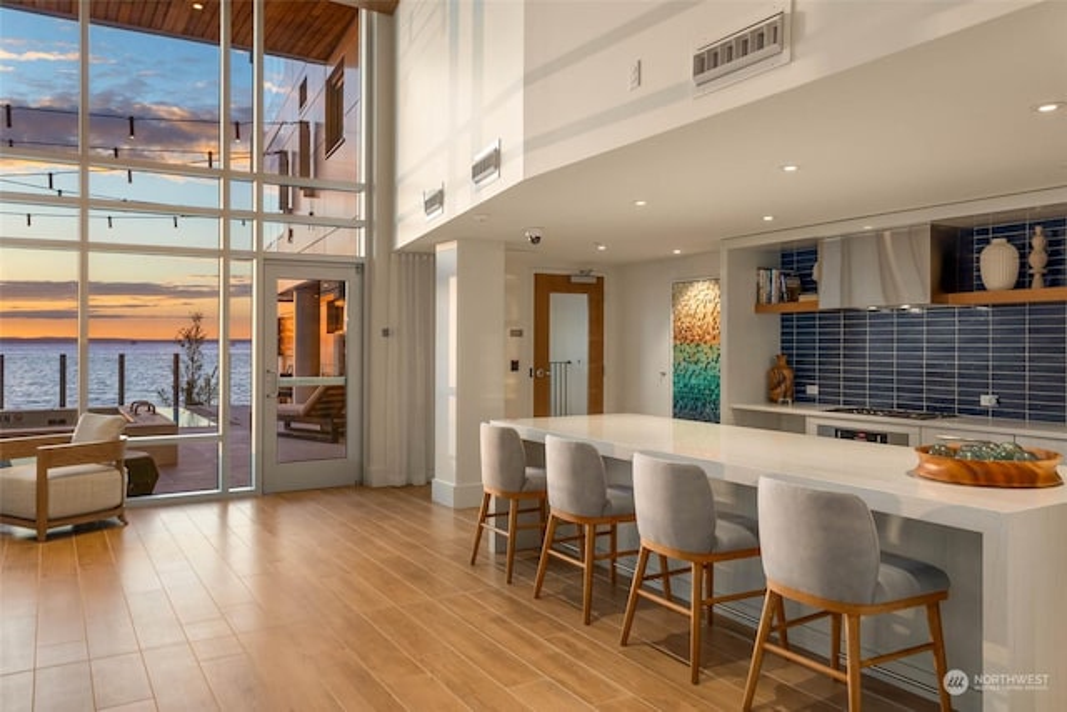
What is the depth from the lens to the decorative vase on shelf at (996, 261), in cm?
510.9
